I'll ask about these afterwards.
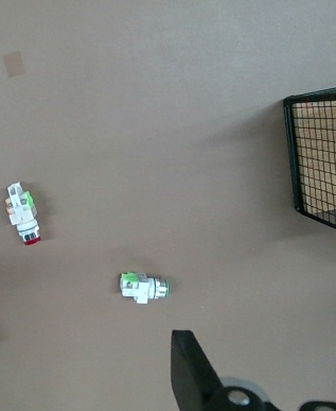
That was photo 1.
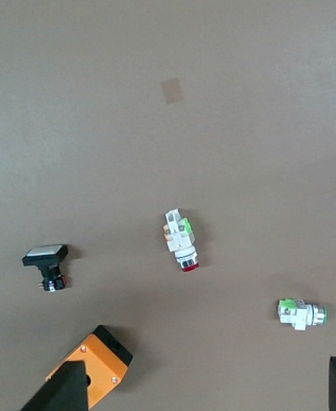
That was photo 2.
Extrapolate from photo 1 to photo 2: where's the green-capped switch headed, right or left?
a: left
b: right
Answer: b
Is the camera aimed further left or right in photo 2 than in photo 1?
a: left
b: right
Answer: a
